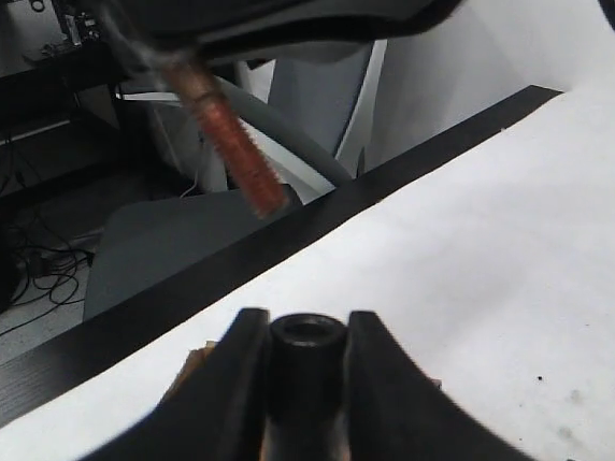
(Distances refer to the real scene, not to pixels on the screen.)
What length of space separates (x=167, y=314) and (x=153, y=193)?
55.43 inches

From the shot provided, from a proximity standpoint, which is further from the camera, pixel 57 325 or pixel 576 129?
pixel 57 325

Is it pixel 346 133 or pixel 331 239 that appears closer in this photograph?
pixel 331 239

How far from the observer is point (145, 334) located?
40.1 centimetres

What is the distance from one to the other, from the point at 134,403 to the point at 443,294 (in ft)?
0.763

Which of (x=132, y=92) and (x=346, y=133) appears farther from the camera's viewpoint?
(x=132, y=92)

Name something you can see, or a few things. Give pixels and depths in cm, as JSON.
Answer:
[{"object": "black sleeve", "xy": [306, 403], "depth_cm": 10.6}]

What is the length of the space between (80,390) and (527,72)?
67.0 centimetres

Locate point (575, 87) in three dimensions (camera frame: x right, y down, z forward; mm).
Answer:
(348, -186, 692)

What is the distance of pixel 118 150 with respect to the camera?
5.899 ft

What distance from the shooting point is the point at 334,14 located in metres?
0.129

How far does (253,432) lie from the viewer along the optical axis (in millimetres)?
98

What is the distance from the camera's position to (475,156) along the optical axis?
22.73 inches

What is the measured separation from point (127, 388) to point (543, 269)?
0.322 m

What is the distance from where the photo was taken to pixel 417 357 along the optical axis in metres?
0.365

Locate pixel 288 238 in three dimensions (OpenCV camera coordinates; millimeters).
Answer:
(-17, 7, 487)

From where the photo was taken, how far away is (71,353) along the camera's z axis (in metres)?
0.390

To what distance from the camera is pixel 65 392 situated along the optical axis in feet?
1.187
